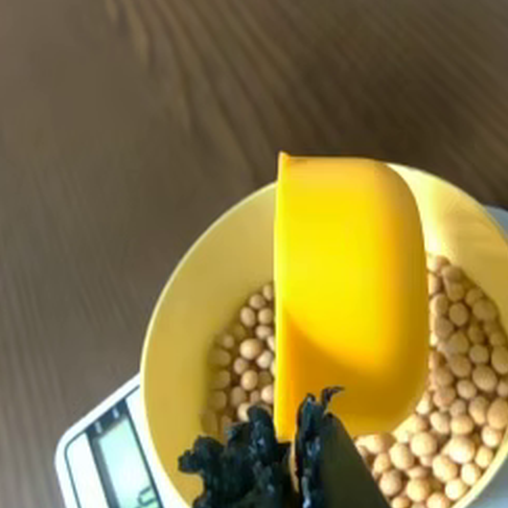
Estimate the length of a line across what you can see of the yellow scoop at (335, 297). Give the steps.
Real size ≈ 3.0 cm
Edges: (276, 297), (427, 297)
Size in the image = 427 - 276 = 151 px
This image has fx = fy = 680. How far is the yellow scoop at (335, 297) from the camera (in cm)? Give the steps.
Distance = focal length · real size / size in the image = 680 · 3.0 / 151 = 13.5 cm
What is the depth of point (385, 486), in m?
0.199
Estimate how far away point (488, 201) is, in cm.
28.6
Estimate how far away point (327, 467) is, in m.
0.076
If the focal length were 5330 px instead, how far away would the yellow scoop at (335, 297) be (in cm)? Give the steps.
Distance = focal length · real size / size in the image = 5330 · 3.0 / 151 = 105.9 cm
